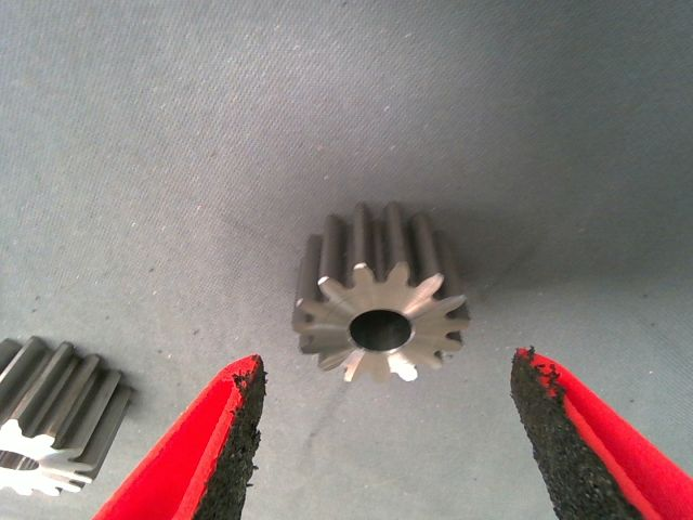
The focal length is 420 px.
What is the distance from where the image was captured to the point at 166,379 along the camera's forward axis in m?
0.150

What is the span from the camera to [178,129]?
93 mm

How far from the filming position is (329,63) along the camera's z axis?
0.278 feet

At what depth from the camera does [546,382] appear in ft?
0.260

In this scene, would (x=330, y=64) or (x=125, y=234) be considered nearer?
(x=330, y=64)

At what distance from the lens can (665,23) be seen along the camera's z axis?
80mm

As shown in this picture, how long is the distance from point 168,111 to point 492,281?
95 millimetres

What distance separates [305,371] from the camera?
14.7 centimetres

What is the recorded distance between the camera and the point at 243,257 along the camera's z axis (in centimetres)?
11.5

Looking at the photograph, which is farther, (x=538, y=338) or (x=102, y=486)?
(x=102, y=486)

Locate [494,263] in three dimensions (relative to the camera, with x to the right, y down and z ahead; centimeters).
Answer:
(4.0, 0.3, 11.7)

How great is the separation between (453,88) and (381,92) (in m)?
0.015

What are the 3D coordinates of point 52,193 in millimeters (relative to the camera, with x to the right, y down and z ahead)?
(-75, -15, 103)

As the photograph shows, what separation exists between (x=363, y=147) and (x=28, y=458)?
5.78 inches

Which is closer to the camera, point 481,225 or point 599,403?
point 599,403

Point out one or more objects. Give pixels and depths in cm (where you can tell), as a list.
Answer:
- larger gear (49, 416): 12.5 cm
- smaller gear (379, 314)

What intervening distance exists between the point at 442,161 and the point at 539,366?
0.050 m

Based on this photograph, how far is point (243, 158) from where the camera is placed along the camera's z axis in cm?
9.8
